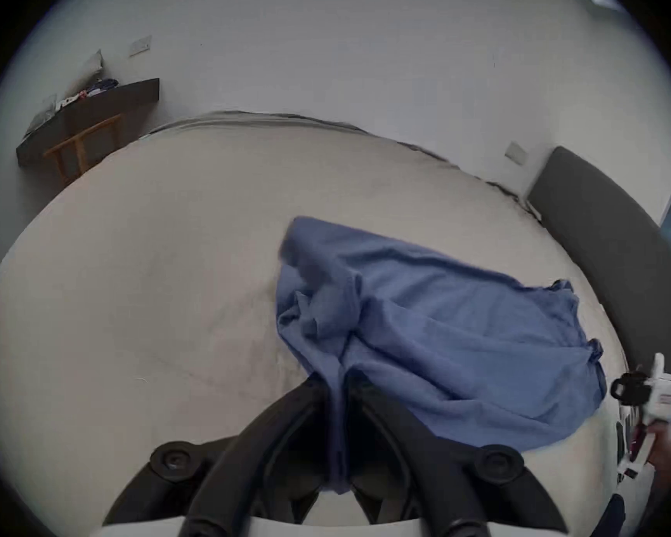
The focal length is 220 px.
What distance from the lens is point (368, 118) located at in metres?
0.89

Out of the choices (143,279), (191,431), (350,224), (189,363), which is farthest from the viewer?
(350,224)

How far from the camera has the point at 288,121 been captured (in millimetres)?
692

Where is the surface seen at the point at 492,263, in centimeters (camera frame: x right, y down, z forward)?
(32.7, -1.5, 38.5)

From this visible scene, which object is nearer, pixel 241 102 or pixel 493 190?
pixel 241 102

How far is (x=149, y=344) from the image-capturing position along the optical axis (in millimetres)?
135

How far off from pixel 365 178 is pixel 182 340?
0.45 meters

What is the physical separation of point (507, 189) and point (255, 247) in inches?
59.24

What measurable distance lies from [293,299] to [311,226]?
0.363 feet

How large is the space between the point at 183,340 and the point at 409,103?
116.6 cm

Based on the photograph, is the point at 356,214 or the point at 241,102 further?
the point at 241,102

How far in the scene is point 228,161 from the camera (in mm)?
368

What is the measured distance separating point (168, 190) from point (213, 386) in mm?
304

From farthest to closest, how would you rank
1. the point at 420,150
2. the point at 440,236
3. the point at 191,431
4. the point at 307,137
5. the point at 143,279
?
the point at 420,150
the point at 307,137
the point at 440,236
the point at 143,279
the point at 191,431

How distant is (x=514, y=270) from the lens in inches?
15.94

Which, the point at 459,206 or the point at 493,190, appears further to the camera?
the point at 493,190

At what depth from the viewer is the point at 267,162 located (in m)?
0.40

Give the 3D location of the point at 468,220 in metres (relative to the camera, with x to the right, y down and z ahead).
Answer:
(0.341, -0.126, 0.493)

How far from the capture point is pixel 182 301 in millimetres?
171

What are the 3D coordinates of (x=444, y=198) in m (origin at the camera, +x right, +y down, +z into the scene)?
(0.299, -0.197, 0.544)

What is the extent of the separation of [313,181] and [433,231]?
0.24 meters

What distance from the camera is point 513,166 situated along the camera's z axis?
3.091 ft

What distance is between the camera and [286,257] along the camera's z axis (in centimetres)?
23.9
